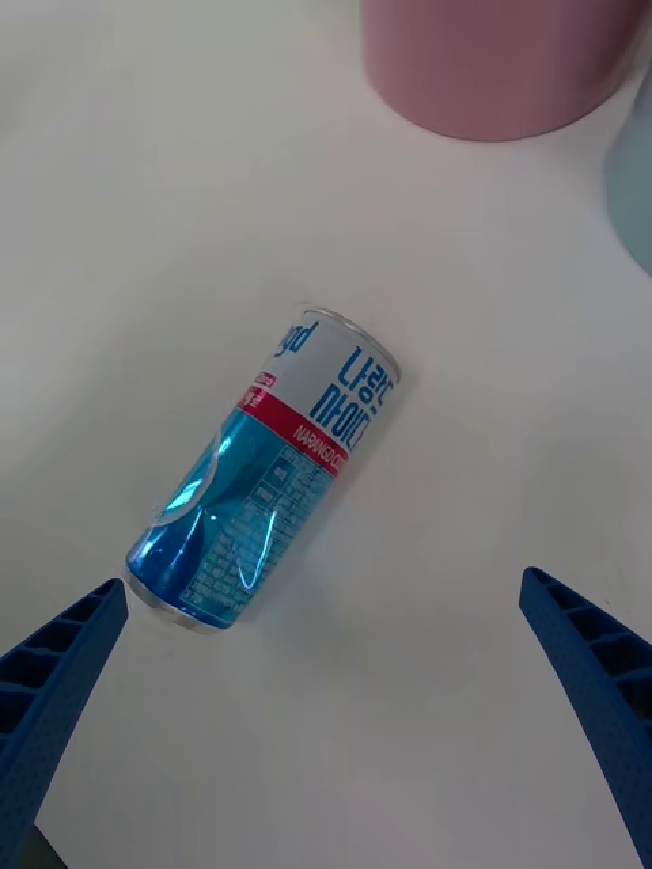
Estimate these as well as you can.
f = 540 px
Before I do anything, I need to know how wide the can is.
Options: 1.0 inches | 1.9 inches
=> 1.9 inches
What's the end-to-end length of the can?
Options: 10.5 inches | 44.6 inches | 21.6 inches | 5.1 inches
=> 5.1 inches
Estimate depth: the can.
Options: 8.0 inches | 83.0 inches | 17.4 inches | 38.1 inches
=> 8.0 inches
